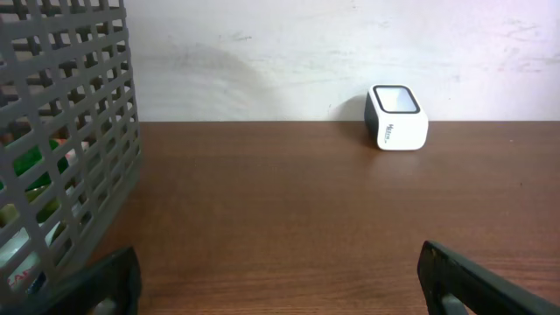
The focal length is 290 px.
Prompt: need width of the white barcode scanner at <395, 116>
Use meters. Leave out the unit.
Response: 0.117

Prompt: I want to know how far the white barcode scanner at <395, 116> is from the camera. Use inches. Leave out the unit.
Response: 19.7

